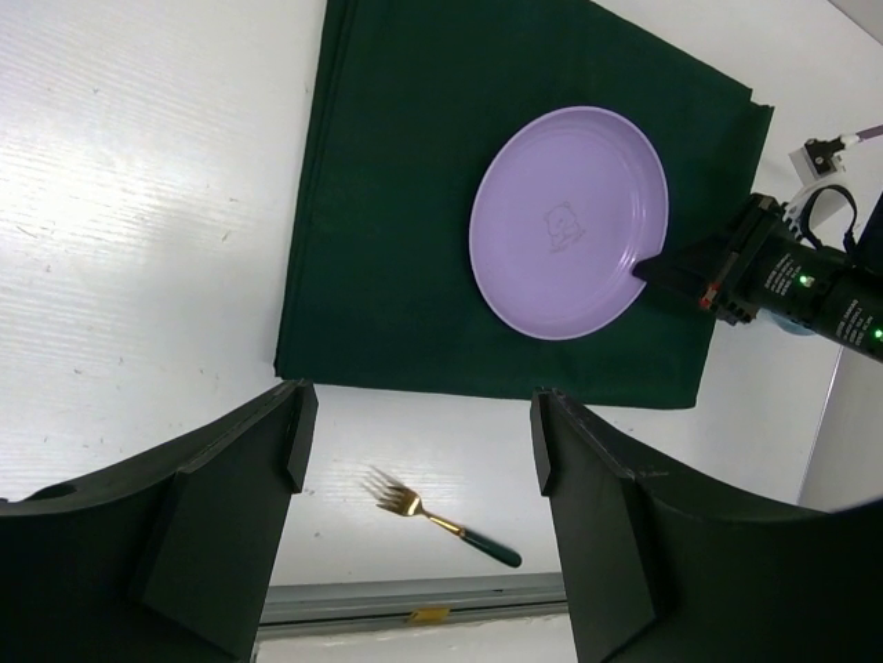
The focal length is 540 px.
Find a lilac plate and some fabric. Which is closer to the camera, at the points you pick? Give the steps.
Lilac plate: at (571, 203), depth ~ 49.4 cm
Fabric: at (428, 83), depth ~ 41.8 cm
Comparison: 41.8 < 49.4
Closer to the camera: fabric
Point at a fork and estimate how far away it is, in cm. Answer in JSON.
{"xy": [393, 496], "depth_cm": 47.9}
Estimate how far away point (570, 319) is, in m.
0.506
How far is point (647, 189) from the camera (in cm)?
51.2
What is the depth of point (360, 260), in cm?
41.8
